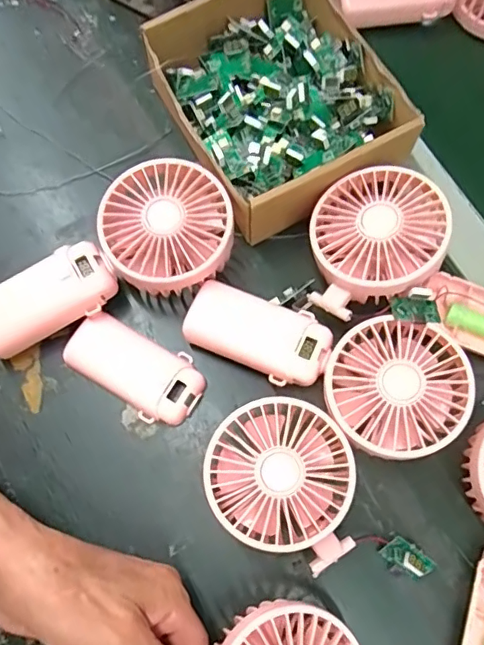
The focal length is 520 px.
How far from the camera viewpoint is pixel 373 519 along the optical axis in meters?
0.327

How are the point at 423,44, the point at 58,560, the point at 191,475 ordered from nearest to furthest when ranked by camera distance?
the point at 58,560
the point at 191,475
the point at 423,44

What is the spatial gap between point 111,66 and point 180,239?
190mm

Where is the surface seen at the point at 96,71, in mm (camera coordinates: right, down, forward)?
(-117, -200, 440)

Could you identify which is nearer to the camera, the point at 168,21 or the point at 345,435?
the point at 345,435

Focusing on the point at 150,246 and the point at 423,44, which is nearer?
the point at 150,246

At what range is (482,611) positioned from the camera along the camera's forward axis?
29.8 cm

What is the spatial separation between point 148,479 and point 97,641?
12.0 cm

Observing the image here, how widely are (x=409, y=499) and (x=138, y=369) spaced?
20.1 centimetres

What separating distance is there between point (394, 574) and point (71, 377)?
0.829 feet

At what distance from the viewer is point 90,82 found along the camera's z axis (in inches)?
17.16

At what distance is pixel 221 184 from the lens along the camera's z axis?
356mm

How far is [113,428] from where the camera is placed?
13.82 inches

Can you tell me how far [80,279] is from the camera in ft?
1.150

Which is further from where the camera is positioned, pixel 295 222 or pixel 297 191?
pixel 295 222

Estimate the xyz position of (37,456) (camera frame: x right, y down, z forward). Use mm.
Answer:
(-138, 91, 345)

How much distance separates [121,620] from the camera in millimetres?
232

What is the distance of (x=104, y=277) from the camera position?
1.154 feet

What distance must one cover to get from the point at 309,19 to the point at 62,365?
32.1cm

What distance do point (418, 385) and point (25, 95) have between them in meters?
0.370

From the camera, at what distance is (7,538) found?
0.802 ft

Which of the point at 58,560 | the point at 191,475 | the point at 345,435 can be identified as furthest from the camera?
the point at 191,475

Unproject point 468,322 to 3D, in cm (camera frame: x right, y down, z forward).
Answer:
(15.6, 0.1, 35.9)
